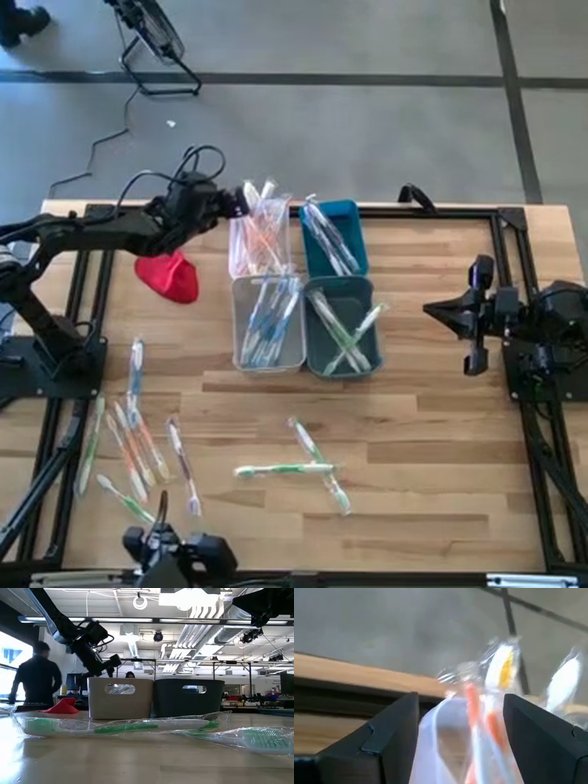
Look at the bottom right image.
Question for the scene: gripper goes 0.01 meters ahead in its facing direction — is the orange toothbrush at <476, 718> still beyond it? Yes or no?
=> Yes.
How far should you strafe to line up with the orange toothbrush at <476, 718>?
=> Right by 1.1 centimeters.
